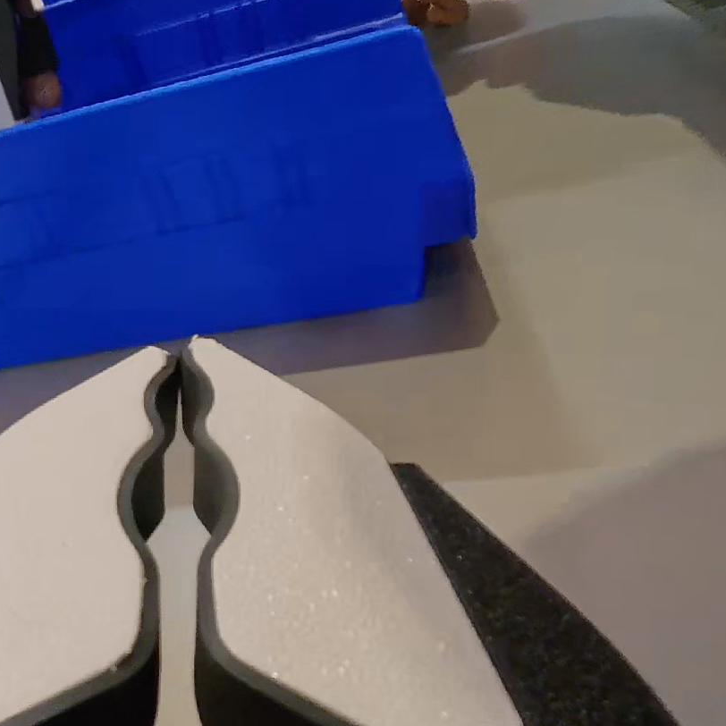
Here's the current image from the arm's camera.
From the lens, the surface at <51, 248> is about 25 cm away.
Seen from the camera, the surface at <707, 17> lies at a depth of 262 cm.
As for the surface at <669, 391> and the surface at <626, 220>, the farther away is the surface at <626, 220>.
